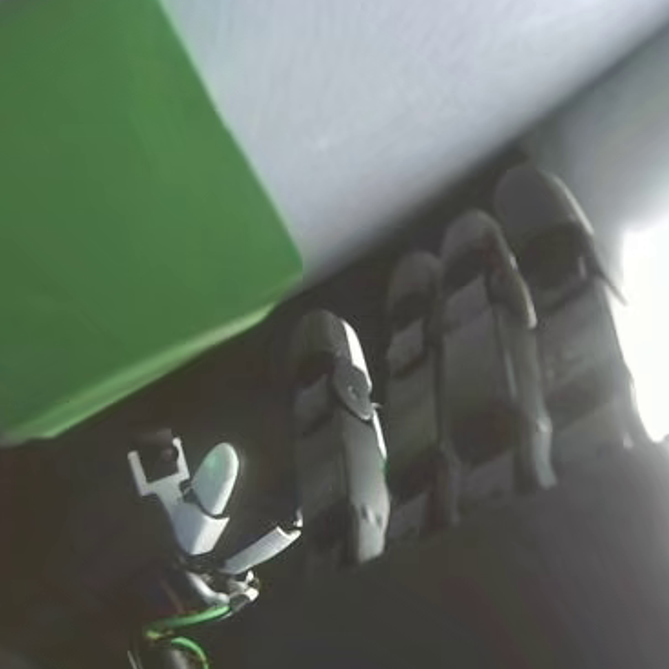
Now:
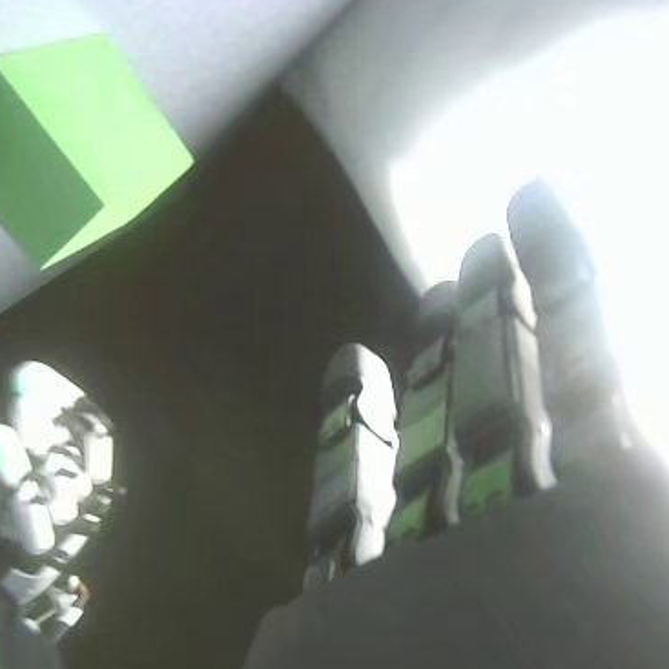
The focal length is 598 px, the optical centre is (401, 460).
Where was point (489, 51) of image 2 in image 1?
out of view
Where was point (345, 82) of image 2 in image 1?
[593, 146]
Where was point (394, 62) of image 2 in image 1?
[651, 129]
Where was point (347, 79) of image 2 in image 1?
[596, 143]
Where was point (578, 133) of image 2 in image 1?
out of view
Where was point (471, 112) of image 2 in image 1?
out of view
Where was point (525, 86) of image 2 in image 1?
out of view
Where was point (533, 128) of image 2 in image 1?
out of view
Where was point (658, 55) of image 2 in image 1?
out of view
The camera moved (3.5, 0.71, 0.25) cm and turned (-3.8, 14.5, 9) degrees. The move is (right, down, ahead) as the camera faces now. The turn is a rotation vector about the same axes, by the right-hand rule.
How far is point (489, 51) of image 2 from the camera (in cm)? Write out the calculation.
Same point in image 1: out of view, so can't triangulate
Estimated depth ≈ 42.4 cm
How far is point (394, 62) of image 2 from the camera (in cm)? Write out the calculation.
Same point in image 1: (651, 129)
Lens distortion: small
With the camera's turn undone = (651, 129) rotated by (3.8, -14.5, -9) degrees = (439, 74)
Disparity in x = 439 - 394 = 45 px
Pixels from centre = 439 - 401 = 38 px
Depth = (focal length * move right - pixels from centre * move ahead) / disparity = (598 * 3.5 - 38 * 0.25) / 45 = (2093 - 9.5) / 45 = 2083.5 / 45 = 46.3 cm
